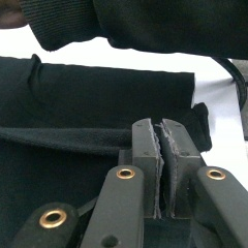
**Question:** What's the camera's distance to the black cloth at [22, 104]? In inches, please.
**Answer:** 11.0 in

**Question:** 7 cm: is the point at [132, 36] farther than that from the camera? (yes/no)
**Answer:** yes

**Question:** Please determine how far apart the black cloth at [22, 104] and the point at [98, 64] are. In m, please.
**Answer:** 0.118 m

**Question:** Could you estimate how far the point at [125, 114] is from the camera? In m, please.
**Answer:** 0.258 m

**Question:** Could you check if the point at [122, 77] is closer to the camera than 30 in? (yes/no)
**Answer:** yes

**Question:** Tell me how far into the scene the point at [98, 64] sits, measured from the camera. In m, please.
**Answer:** 0.329 m

